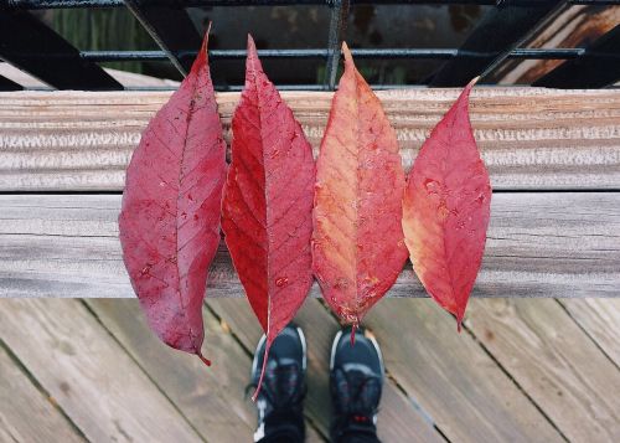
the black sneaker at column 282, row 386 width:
10 cm.
